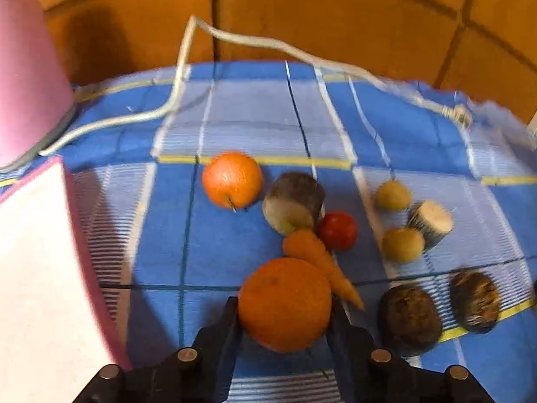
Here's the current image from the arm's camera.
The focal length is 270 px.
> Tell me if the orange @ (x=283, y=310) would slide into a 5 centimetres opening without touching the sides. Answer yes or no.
yes
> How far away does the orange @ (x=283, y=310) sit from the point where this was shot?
I'd estimate 9.9 centimetres.
